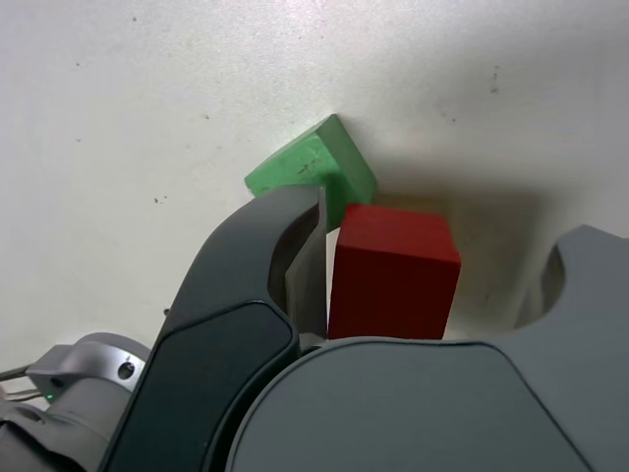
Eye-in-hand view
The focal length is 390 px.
### Tell me how far it is between the green cube located at <314, 167> and the surface at <134, 424>. (in cm) A rough figure will do. Just the number.
11

### How far off is the surface at <577, 160> from whoever took this picture, in cm? A rough figure will do. Just the number.
16

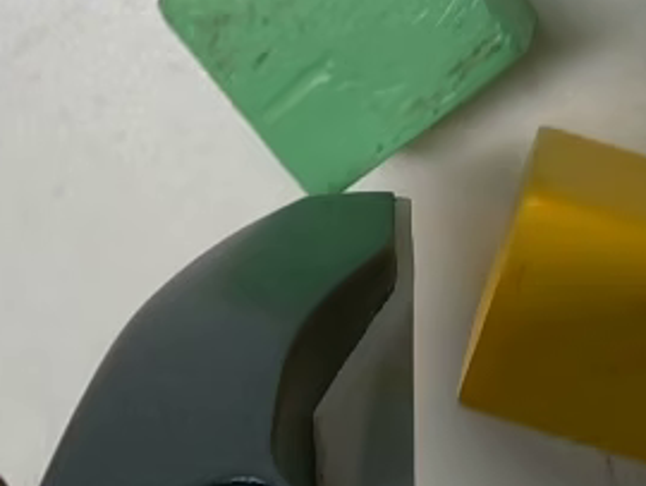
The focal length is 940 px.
### Tell me how far it is between the surface at <108, 240> and the surface at <541, 140>. (in cm) A rough figure will do. Just the number.
10

### How far off is the green cube located at <345, 1> from whoever took this picture, in cm? A rough figure will do. Just the number.
14

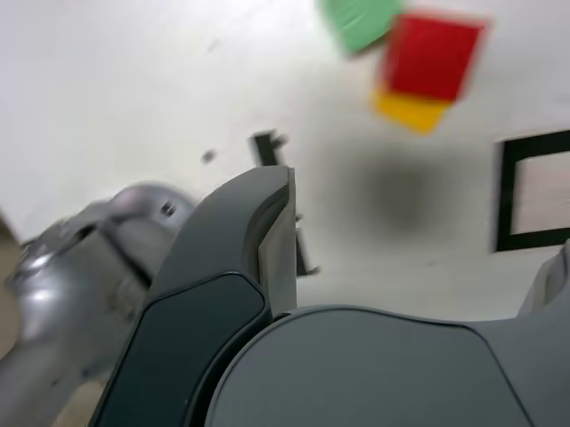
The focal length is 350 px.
### Tell me how far it is between the red cube located at <431, 55> and the surface at <339, 41>. (in cm) A rough figure will do. Just the number.
7

### How far off is the surface at <533, 154> from whoever took this picture, in cm? A rough figure will do. Just the number.
26

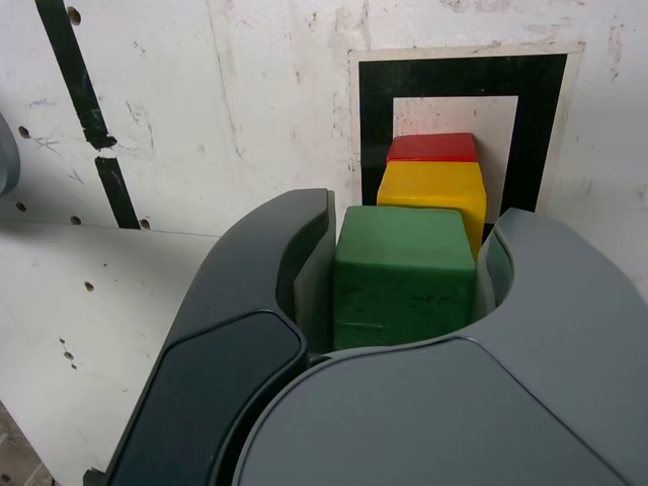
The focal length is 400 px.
### Tell me how far it is between the yellow cube located at <431, 189> and the red cube located at <431, 147>. (in cm) A rough figure will do. Just the number.
5

### How far off is the surface at <559, 36> from whoever took this picture, in cm? A rough figure will do. Just the number.
18

